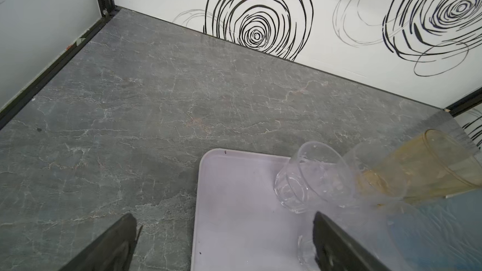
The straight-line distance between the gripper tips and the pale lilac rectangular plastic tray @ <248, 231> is 20.6 centimeters.
